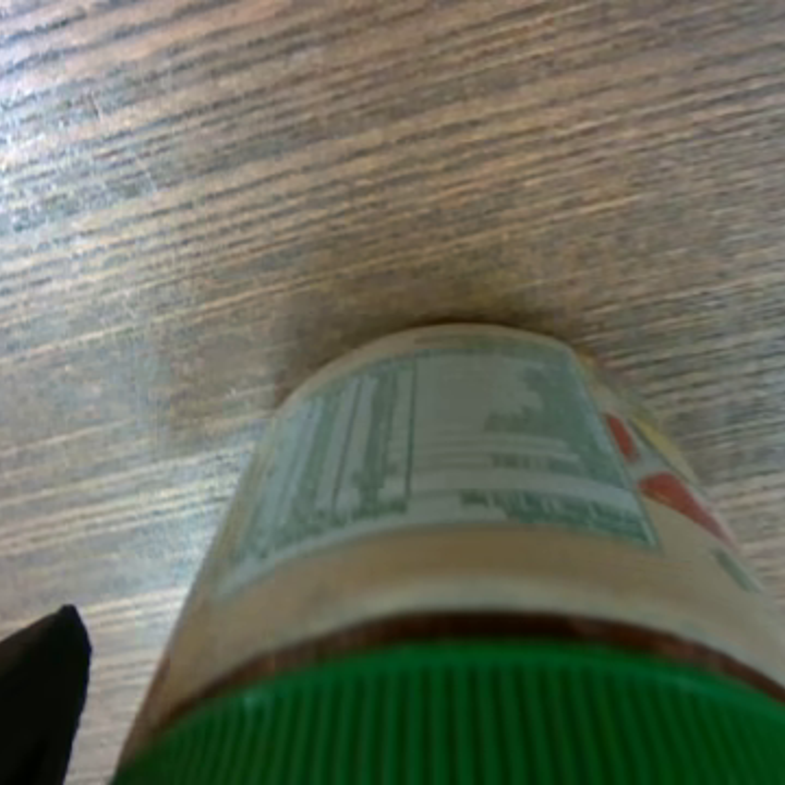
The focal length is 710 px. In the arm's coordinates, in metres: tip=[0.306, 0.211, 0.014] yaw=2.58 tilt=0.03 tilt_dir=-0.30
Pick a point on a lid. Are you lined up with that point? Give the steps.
Lid: pixel (430, 711)
Where the gripper would land: (411, 531)
Offset right in the image ≈ 0.003 m
Offset up in the image ≈ 0.030 m (as if seen from straight overhead; perspective puts the point's pixel below the landing spot)
Image right, in the arm's axes = (cos(yaw), sin(yaw)) = (cos(2.58), sin(2.58)) = (-0.846, 0.533)
Image up, in the arm's axes = (-sin(yaw), cos(yaw)) = (-0.533, -0.846)
Move = offset right × image right + offset up × image up = 0.003 × (-0.846, 0.533) + 0.030 × (-0.533, -0.846) = (-0.019, -0.024) m
New position = tip + move = (0.306, 0.211) + (-0.019, -0.024) = (0.287, 0.187) m
Length of the move = √((-0.019)² + (-0.024)²) = 0.031 m
Lined up (within 0.02 m)? 0.031 ≥ 0.02, so no
